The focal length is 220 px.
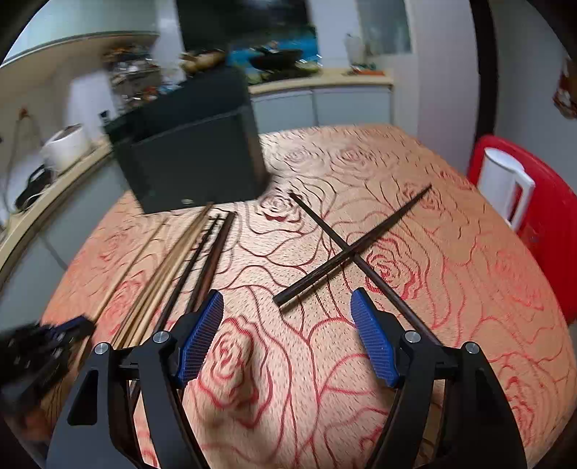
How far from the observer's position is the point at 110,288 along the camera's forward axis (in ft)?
0.64

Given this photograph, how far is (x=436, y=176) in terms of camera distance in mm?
268

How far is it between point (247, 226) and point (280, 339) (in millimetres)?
133

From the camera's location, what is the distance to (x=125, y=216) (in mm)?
322

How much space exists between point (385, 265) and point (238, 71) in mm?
257

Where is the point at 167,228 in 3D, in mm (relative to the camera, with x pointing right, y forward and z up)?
(-158, 263, 8)

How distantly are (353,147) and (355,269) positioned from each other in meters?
0.28

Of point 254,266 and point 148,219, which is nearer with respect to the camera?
point 254,266

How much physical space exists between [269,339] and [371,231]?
0.13 m

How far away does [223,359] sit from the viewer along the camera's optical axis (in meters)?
0.13

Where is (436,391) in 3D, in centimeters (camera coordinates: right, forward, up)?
(9.3, 9.0, -9.7)

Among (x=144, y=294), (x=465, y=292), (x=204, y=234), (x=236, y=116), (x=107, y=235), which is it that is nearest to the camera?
(x=465, y=292)

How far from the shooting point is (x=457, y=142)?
0.69 metres

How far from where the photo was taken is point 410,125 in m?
0.75

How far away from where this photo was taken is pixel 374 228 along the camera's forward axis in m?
0.19

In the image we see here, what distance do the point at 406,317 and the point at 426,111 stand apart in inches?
33.80

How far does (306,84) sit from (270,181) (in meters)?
0.83

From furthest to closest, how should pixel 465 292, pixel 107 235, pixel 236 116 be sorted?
pixel 107 235 > pixel 236 116 > pixel 465 292

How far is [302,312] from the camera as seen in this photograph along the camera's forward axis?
15.5cm

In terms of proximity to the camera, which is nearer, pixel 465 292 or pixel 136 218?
pixel 465 292

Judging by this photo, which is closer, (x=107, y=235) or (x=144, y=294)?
(x=144, y=294)

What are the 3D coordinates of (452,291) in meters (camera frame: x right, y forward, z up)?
(0.132, 0.140, -0.045)

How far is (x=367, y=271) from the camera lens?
0.17m
